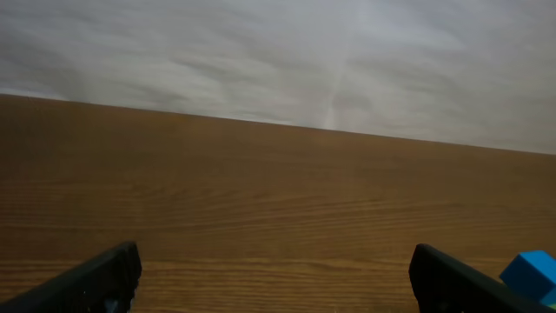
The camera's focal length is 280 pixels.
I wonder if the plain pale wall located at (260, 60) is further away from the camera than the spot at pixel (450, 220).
Yes.
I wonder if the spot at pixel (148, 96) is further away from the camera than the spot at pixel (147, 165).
Yes.
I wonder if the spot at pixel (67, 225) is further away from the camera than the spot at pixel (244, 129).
No.
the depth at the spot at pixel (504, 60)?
25.5 inches.
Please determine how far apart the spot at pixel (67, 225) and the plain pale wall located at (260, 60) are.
17.2 inches.
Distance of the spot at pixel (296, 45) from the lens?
22.6 inches.
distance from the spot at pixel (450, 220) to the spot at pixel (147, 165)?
19.0 inches.
